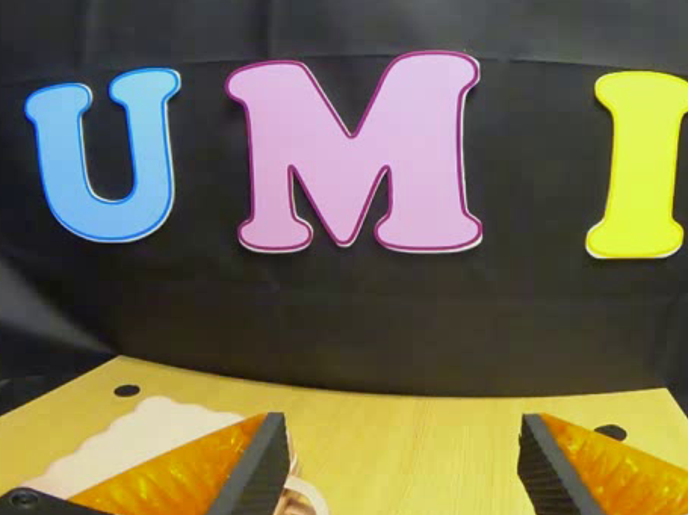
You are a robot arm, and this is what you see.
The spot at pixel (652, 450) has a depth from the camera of 55.6 cm.
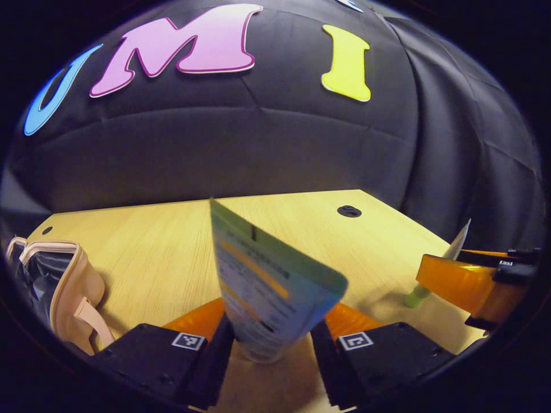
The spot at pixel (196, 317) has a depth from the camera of 9.2 cm.
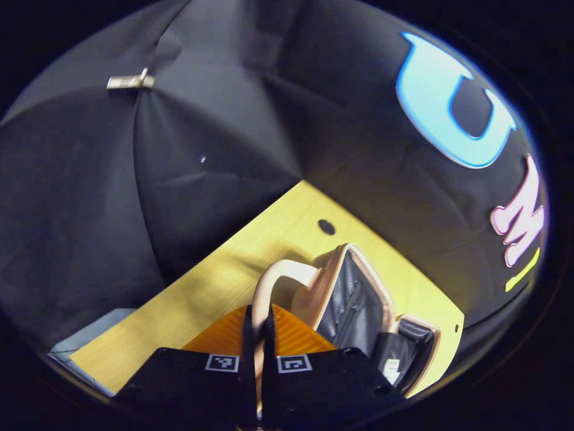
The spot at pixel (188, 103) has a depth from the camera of 31.8 cm.
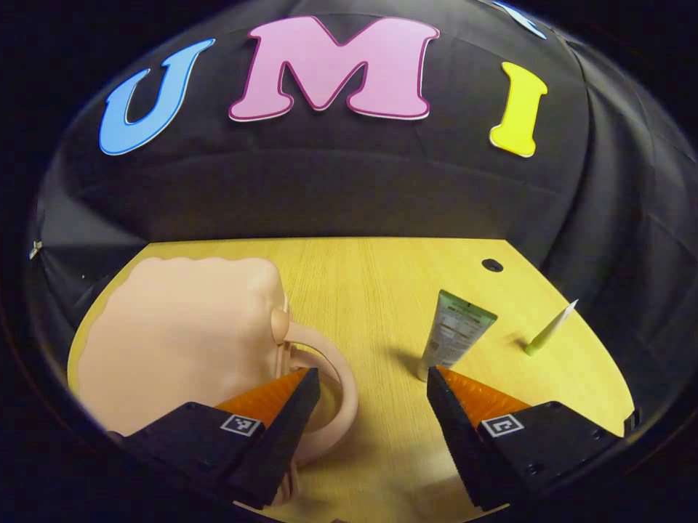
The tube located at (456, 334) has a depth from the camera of 18.9 cm.
